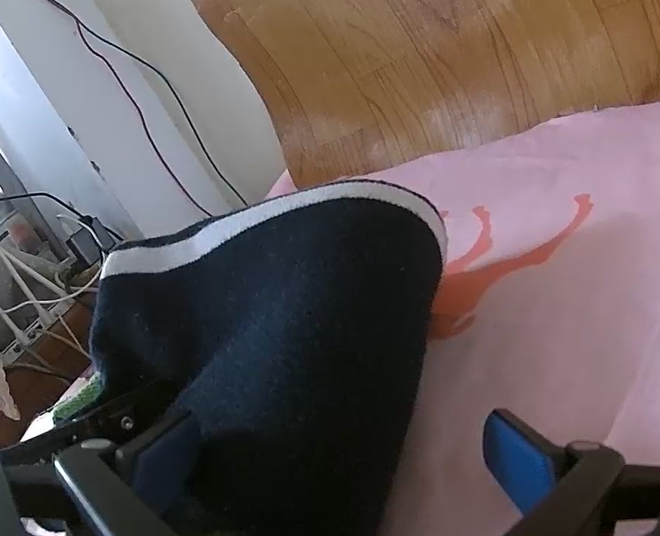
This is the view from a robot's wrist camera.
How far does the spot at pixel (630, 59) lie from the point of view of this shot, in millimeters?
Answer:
The spot at pixel (630, 59) sits about 259 millimeters away.
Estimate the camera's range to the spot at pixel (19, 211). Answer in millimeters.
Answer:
867 millimeters from the camera.
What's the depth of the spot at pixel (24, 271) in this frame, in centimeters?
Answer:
76.1 centimeters or so.
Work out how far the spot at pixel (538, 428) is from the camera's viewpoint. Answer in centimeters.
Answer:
Maybe 17.3 centimeters.
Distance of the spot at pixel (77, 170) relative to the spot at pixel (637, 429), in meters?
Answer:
Looks like 0.687 meters.
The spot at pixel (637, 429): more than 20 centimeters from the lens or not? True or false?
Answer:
false
